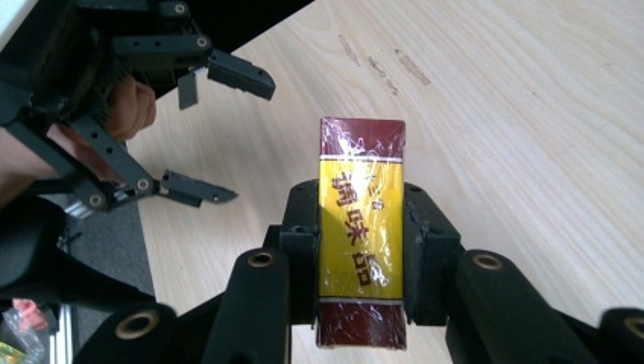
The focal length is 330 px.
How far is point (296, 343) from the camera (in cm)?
23.2
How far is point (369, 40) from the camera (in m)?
0.315
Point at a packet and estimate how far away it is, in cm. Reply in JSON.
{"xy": [360, 314], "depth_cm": 8.5}
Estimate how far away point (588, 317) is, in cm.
18.9
